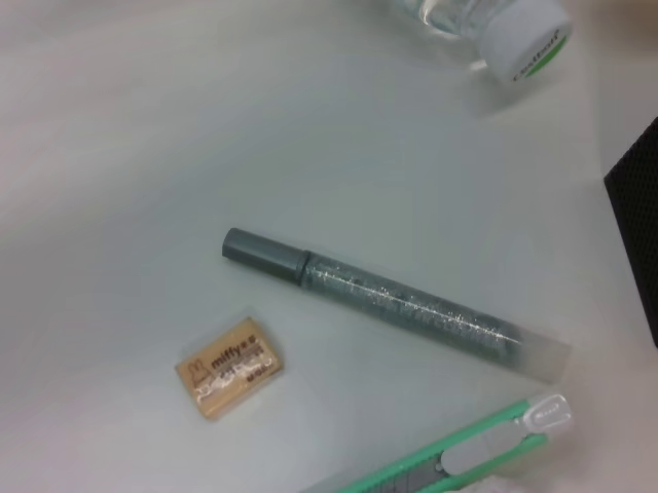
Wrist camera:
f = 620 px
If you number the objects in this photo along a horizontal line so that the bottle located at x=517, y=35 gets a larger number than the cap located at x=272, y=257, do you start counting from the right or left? Left.
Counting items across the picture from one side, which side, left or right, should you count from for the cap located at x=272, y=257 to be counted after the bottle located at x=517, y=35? Right.
